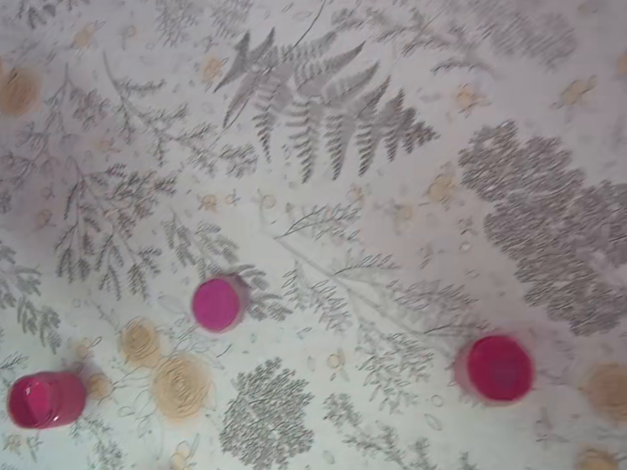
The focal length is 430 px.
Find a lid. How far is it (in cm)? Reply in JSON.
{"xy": [499, 368], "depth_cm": 22.1}
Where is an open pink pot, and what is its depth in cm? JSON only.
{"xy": [45, 398], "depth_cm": 25.7}
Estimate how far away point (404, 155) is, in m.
0.276
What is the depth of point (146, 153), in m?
0.312
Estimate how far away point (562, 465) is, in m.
0.229
